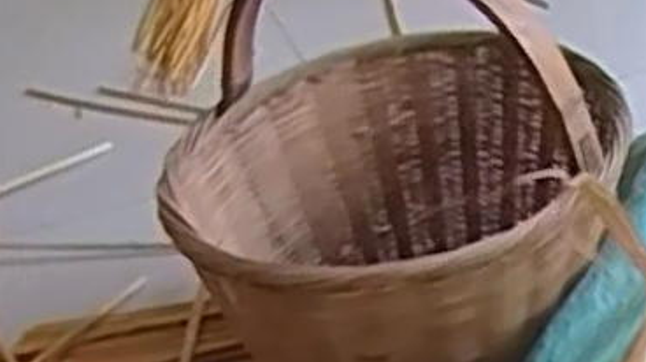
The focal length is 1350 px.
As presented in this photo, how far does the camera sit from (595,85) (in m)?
1.264

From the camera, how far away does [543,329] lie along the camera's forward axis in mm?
1144

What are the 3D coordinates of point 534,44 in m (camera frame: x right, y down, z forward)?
(0.170, -0.109, 1.084)

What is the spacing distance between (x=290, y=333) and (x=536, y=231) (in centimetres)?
22.6

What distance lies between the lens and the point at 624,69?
2.042 metres

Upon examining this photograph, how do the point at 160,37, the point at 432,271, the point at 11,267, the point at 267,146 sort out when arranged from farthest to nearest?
1. the point at 160,37
2. the point at 11,267
3. the point at 267,146
4. the point at 432,271

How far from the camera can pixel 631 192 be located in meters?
1.238

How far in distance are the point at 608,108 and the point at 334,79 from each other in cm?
30.9

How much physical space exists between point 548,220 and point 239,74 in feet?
1.213

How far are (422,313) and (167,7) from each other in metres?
1.194

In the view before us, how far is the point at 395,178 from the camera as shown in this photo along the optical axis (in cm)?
145.8

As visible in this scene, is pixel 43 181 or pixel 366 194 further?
pixel 43 181

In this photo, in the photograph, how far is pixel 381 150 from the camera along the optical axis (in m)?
1.450

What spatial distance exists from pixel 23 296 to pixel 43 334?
135 millimetres

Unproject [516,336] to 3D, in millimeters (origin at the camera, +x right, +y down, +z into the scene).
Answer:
(165, 132, 1140)

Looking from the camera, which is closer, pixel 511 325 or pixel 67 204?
pixel 511 325

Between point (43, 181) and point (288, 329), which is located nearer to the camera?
point (288, 329)

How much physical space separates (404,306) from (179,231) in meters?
0.205

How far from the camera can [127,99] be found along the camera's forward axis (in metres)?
1.980

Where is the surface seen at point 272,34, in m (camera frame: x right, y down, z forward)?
(-0.076, -0.225, 2.110)

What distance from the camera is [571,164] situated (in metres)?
1.092

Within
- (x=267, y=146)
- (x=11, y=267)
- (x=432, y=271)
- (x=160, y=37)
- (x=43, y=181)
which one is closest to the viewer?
(x=432, y=271)

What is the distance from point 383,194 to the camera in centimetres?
146.4
